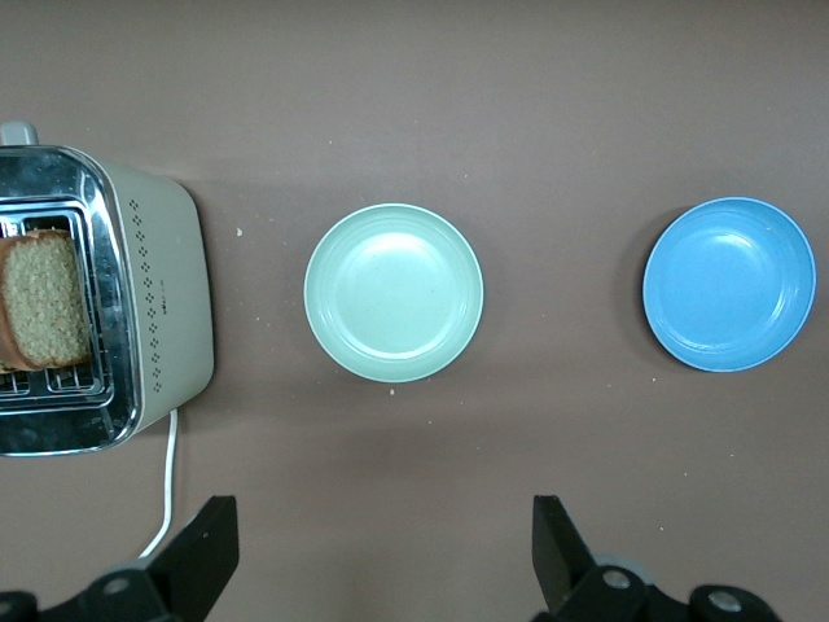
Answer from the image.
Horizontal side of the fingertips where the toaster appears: left
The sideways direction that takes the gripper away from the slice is right.
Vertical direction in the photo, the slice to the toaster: up.
